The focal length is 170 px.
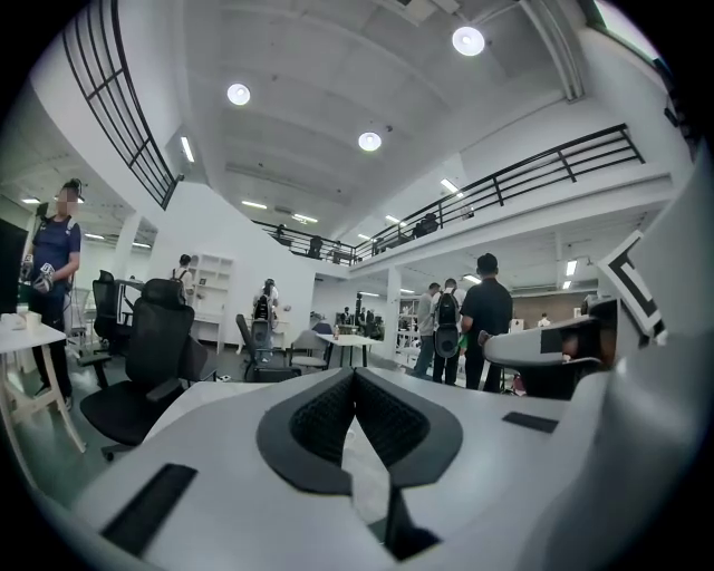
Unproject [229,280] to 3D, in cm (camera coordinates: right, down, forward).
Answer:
(-240.7, -13.5, 281.2)

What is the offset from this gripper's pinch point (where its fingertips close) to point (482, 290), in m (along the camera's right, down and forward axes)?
(0.947, -0.031, 0.966)

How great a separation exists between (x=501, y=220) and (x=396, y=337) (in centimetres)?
293.8

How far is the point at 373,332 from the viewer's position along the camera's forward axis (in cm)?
594.2

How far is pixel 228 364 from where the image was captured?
209.5 centimetres

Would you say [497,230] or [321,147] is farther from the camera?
[321,147]

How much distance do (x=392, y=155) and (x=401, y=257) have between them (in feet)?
10.032

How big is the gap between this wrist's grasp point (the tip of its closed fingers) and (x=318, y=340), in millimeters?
2190

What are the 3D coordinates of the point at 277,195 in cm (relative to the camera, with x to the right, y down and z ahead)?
(-301.2, -360.6, 578.4)

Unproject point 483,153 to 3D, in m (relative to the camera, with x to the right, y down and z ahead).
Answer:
(2.512, -2.612, 2.256)

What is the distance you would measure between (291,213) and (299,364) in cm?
684.9

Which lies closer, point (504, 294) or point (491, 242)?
point (504, 294)

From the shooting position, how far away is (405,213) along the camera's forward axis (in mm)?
5611

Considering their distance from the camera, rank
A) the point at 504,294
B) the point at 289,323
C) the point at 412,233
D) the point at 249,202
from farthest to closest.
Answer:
the point at 249,202, the point at 412,233, the point at 289,323, the point at 504,294

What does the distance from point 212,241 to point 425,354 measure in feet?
14.237

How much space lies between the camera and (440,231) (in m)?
2.613

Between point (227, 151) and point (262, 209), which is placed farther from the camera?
point (262, 209)

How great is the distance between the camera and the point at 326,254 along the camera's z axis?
17.688 feet

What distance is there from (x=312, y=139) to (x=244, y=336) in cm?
508.6

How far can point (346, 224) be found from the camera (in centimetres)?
647.9

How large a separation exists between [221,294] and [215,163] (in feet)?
14.832

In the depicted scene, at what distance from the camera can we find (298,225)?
6871mm

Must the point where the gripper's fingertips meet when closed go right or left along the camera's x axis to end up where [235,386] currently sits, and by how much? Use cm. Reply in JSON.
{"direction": "left", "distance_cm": 48.4}

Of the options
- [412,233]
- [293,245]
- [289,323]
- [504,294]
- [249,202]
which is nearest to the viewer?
[504,294]

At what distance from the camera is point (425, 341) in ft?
7.790

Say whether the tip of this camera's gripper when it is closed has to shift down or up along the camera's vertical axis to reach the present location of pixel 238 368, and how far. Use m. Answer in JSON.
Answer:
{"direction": "down", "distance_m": 1.142}

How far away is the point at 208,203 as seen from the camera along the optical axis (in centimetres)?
263.7
